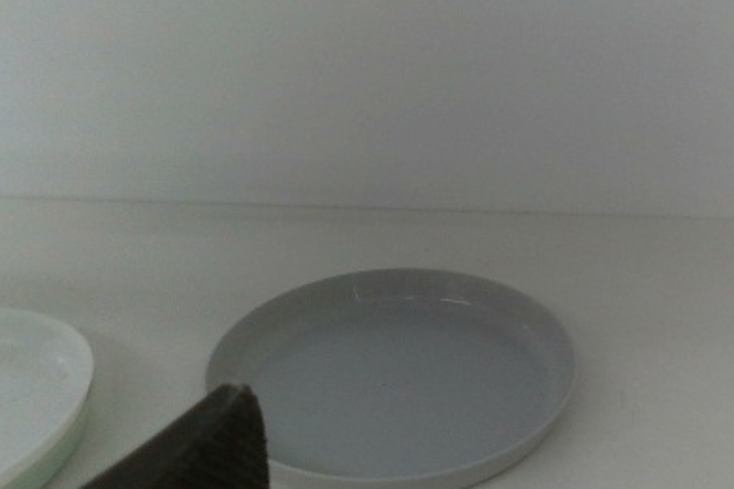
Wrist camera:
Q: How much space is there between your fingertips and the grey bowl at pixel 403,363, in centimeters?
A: around 34.8 centimeters
